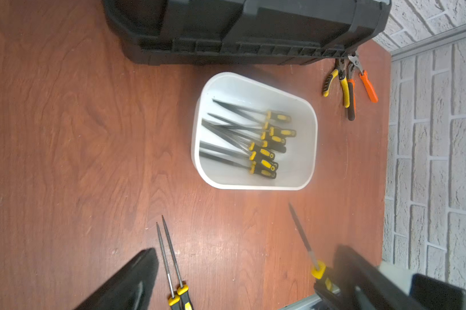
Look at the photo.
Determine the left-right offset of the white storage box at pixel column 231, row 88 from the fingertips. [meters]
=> left: 0.028
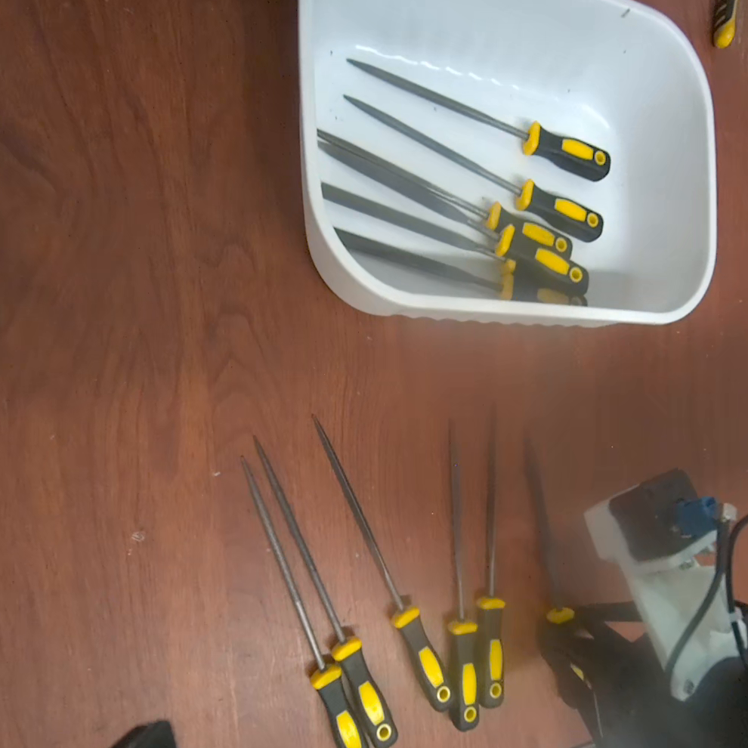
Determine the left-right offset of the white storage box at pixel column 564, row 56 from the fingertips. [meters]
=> right: 0.092
